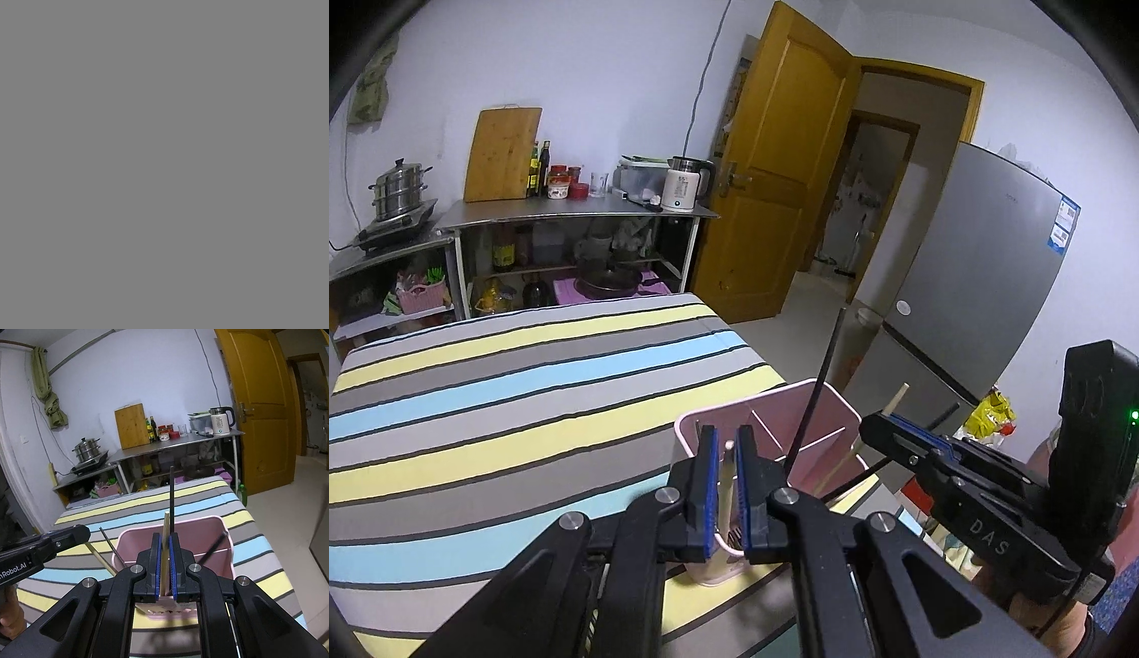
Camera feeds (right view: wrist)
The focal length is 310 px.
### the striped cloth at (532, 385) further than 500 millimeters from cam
No.

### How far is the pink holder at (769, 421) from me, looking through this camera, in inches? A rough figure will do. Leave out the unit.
10

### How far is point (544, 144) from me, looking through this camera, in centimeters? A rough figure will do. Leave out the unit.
101

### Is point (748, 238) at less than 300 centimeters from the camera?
Yes.

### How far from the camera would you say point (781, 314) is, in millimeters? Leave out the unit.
2273

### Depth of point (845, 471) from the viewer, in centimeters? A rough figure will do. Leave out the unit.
26

